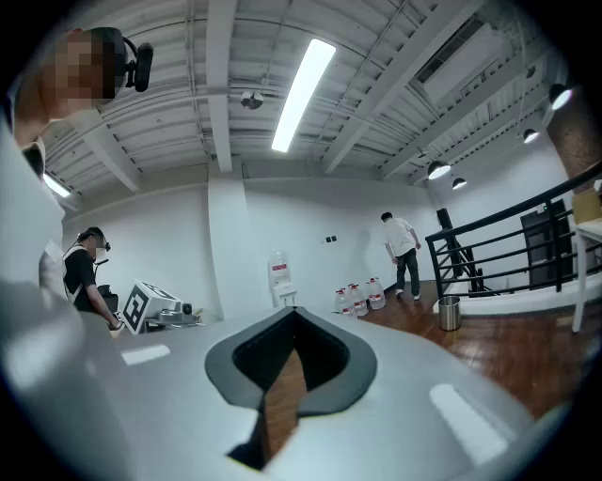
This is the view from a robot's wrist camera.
### Let me know how far beyond the spot at pixel (x=336, y=209) the spot at pixel (x=403, y=184) sits along the viewing direction. Report lengths in feet.
4 feet

### Please tell me the depth of the spot at pixel (x=188, y=212) as seen from the camera. Report lengths in feet.
6 feet

### Camera distance of the spot at pixel (x=275, y=210)? Report lengths in feet.
8 feet

